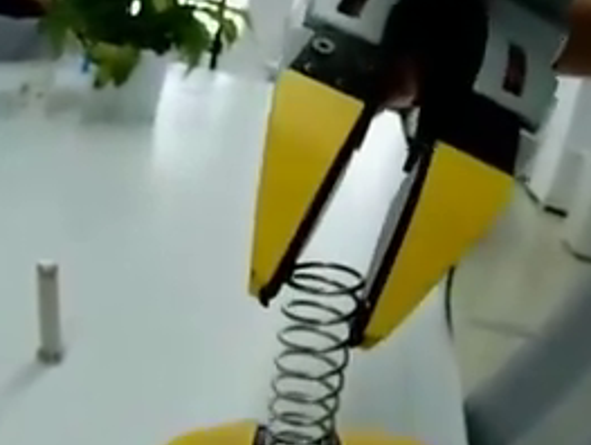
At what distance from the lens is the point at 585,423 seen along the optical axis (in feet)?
0.702

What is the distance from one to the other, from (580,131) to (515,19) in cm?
470.3

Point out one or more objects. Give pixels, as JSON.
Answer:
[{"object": "spring", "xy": [311, 376]}]

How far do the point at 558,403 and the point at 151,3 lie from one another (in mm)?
763

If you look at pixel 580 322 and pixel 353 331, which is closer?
pixel 353 331

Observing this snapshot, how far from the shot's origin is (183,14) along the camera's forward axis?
0.722 meters

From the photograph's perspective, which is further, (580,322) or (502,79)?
(580,322)

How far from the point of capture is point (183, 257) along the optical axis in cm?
37.7

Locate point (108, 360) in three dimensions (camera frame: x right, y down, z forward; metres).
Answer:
(-0.104, 0.078, 0.244)

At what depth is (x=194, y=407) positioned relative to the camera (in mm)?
229

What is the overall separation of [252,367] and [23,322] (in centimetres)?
14.2

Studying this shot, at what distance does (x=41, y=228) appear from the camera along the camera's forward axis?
36.3 cm

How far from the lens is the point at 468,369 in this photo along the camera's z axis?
5.506 ft

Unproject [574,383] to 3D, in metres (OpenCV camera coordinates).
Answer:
(0.158, 0.094, 0.228)

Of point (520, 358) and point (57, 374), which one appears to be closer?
point (57, 374)

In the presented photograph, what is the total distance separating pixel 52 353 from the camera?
22.8cm

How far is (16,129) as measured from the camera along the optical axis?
607 millimetres

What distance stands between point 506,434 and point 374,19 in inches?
9.74
